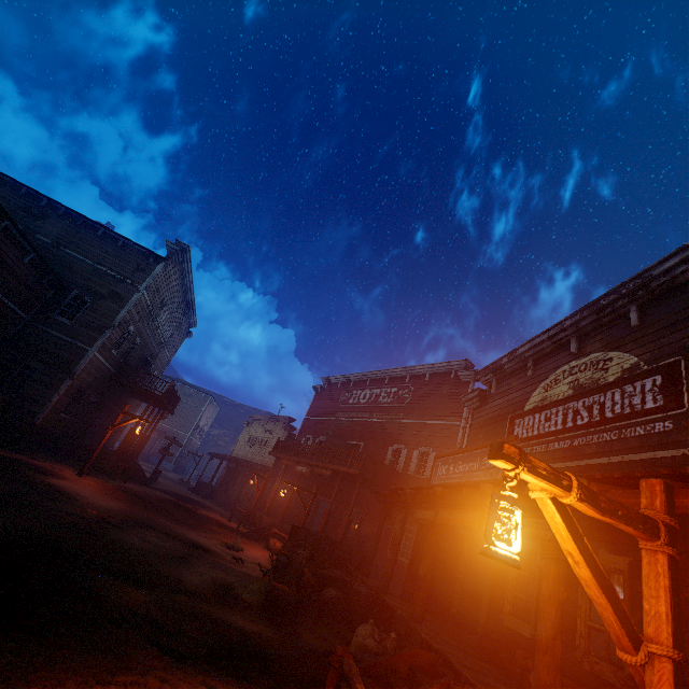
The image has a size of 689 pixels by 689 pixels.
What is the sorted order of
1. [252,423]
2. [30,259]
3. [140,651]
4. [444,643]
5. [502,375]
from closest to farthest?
[140,651] → [444,643] → [502,375] → [30,259] → [252,423]

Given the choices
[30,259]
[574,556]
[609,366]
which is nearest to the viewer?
[574,556]

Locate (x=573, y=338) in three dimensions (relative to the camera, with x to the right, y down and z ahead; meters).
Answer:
(6.01, -0.16, 9.05)

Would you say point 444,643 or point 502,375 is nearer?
point 444,643

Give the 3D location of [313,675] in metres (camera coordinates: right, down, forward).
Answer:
(-0.51, 5.48, 5.70)

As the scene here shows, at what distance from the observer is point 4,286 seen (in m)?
13.8

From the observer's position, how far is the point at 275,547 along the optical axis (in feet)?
52.7

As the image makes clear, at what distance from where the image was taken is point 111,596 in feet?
17.9

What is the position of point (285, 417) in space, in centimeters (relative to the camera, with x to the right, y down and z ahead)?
(-552, 684, 3244)

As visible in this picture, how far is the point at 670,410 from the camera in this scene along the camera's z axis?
593cm

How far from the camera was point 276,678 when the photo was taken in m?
5.09

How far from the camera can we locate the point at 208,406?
50.9 metres

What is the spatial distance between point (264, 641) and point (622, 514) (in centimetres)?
654

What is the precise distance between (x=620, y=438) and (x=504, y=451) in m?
6.10

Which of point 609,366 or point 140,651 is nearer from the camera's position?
point 140,651

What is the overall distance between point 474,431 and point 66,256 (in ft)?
69.5

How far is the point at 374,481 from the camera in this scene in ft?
58.4

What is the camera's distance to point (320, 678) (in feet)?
18.6

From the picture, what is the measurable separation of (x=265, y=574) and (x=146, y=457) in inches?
1655

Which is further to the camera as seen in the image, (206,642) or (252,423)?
(252,423)

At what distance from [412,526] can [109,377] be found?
1884 centimetres

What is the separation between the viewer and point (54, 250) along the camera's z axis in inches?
696

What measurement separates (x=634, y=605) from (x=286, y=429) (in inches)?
1107
